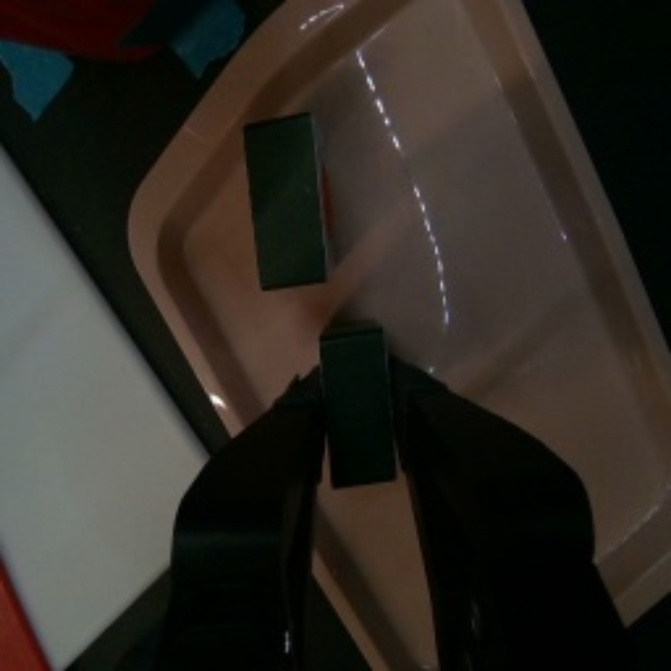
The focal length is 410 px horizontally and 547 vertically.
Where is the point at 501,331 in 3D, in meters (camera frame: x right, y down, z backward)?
(0.063, -0.001, -0.156)

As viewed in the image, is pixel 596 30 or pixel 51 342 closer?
pixel 596 30

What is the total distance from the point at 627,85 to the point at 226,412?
0.170 m

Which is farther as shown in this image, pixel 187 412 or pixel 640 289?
pixel 187 412

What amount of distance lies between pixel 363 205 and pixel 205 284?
6.4 cm

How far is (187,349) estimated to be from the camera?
15.3 centimetres

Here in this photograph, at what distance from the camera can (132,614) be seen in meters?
0.182

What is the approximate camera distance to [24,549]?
0.582ft

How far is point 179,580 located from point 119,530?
0.127 m

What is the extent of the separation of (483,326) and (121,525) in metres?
0.162

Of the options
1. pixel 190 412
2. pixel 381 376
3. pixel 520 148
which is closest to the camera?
pixel 381 376

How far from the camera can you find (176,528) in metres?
0.071

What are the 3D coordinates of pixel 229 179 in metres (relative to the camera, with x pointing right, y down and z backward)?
(-0.040, -0.043, -0.151)

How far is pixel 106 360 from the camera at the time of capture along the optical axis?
0.536 ft

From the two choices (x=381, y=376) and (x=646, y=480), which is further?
(x=646, y=480)

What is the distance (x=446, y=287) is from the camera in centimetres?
15.5

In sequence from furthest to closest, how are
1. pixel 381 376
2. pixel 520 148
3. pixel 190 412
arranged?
pixel 190 412 → pixel 520 148 → pixel 381 376

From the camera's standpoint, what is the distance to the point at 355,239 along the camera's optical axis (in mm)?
153

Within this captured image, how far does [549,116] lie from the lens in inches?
5.37

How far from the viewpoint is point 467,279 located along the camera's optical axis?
0.505 feet

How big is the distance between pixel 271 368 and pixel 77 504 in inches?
3.80

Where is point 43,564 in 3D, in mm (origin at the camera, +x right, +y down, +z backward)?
(-129, 75, -178)

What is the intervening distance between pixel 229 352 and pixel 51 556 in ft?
0.355
